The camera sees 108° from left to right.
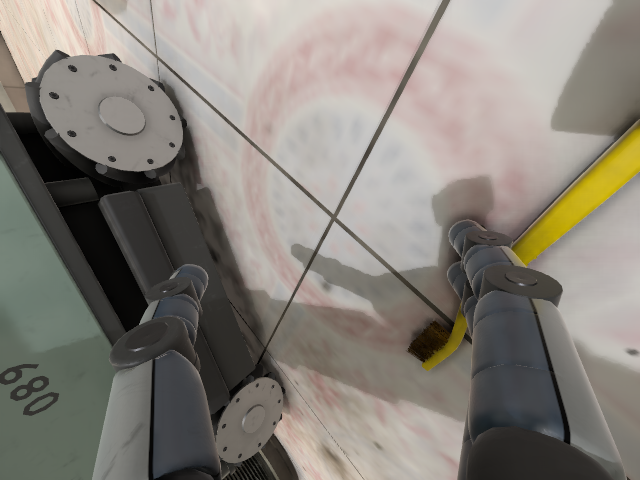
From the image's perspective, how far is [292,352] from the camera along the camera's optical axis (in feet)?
1.064

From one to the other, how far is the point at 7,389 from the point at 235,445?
0.850ft

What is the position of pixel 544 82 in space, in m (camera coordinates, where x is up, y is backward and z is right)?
(0.061, -0.090, 0.087)

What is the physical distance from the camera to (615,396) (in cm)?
11.0

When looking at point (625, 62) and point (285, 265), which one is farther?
point (285, 265)

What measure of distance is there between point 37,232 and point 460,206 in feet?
1.037

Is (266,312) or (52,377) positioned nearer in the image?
(52,377)

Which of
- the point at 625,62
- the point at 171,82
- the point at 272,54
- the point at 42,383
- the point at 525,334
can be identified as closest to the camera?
the point at 525,334

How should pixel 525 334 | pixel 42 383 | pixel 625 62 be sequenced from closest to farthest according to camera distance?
pixel 525 334 → pixel 625 62 → pixel 42 383

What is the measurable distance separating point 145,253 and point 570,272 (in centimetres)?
32.6

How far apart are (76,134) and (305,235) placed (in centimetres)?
23.3

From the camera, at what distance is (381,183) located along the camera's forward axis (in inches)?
5.85

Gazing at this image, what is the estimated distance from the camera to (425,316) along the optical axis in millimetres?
163

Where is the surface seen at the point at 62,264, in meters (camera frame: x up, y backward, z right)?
(-0.021, -0.202, -0.224)

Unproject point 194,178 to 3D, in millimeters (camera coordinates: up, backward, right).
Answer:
(87, -330, -179)

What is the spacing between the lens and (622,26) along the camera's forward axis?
0.075 metres

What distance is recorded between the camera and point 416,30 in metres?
0.110

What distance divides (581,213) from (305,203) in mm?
160

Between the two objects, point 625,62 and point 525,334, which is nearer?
point 525,334

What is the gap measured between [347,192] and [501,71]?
0.098m

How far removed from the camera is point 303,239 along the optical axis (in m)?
0.220

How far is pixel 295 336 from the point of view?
0.301 metres

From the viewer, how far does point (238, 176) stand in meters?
0.254
